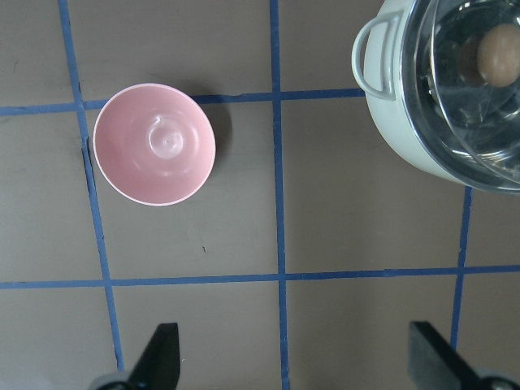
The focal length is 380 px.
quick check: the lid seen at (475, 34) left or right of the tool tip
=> Confirmed: right.
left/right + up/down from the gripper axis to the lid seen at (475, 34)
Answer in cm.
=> To center the lid seen at (475, 34) on the tool axis, the gripper moves 20.2 centimetres right and 19.6 centimetres up.
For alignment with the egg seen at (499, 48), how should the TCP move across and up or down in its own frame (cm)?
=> Move the gripper 21.8 centimetres right and 17.9 centimetres up.
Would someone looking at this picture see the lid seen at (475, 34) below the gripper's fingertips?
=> No.
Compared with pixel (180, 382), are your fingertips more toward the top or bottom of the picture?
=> The fingertips are closer to the top edge than pixel (180, 382).
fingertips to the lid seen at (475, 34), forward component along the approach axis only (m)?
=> 0.236 metres forward.
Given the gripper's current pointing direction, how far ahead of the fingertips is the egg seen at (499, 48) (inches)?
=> 8.7 inches.
